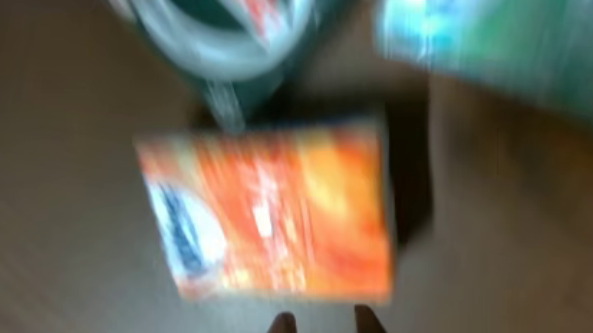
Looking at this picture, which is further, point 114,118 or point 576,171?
point 114,118

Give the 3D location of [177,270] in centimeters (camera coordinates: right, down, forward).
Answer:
(-3.8, 3.4, 15.0)

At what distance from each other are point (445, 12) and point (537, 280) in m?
0.094

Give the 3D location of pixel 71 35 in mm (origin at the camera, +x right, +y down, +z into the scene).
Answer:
(-82, -48, 172)

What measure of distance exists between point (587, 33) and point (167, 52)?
109 mm

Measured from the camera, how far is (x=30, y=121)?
187mm

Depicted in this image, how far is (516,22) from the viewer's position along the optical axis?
105 mm

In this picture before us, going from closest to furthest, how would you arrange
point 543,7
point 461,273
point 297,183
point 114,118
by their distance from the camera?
point 543,7 → point 297,183 → point 461,273 → point 114,118

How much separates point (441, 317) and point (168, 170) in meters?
0.105

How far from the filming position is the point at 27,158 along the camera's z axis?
19.2 centimetres

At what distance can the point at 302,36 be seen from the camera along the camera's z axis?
4.95 inches

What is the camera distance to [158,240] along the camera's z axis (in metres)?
0.185

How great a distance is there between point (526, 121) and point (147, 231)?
0.466 feet

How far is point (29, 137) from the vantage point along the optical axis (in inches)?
7.44

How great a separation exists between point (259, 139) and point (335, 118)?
35mm

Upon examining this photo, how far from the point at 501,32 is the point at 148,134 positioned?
124 mm

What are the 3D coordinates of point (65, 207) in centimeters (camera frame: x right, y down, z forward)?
(-9.5, 1.7, 19.3)

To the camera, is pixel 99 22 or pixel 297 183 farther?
pixel 99 22

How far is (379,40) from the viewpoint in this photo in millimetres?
143

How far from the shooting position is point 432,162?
148 mm

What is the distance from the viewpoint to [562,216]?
141mm

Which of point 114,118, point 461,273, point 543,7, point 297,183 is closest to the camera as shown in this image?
point 543,7

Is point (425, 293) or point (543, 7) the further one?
point (425, 293)
